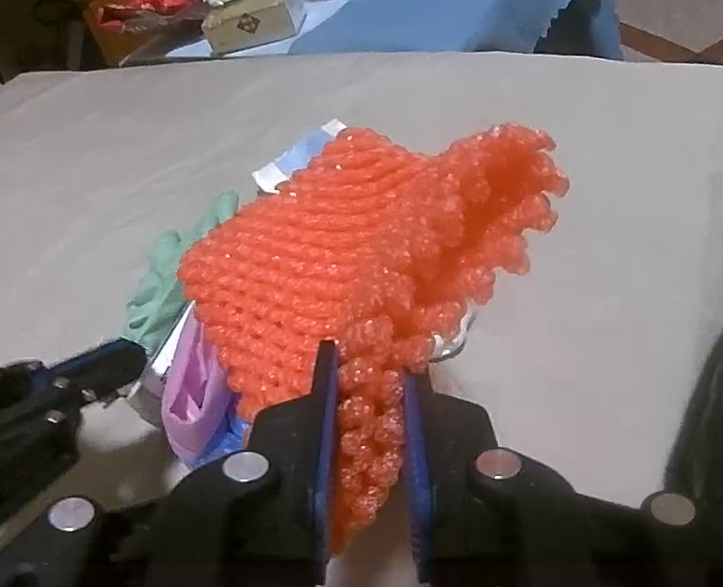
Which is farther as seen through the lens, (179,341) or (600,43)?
(600,43)

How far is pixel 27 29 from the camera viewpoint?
1227mm

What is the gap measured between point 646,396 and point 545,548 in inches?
8.49

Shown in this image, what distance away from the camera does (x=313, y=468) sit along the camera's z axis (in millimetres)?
88

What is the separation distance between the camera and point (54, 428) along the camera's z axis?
165mm

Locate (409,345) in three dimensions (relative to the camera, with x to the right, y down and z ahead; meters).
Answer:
(0.010, 0.011, 0.118)

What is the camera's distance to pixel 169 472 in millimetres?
292

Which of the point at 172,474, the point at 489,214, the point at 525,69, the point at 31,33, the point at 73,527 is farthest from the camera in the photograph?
the point at 31,33

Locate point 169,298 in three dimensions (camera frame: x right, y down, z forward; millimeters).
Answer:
(-119, 5, 340)

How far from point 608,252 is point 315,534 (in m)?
0.29

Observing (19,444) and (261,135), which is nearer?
(19,444)

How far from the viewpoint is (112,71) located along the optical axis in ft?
2.54

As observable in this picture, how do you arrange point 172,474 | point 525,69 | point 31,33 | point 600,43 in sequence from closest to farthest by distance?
point 172,474
point 525,69
point 600,43
point 31,33

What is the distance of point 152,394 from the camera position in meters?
0.29

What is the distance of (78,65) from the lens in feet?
4.53

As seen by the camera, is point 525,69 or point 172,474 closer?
point 172,474

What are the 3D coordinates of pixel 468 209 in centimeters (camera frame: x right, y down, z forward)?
(2.5, -2.0, 13.2)

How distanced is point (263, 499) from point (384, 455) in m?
0.04

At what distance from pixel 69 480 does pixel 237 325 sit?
207mm

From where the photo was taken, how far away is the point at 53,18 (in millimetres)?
1258

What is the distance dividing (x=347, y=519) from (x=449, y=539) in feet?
0.12

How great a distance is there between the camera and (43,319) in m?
0.41

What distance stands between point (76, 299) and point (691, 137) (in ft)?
1.60
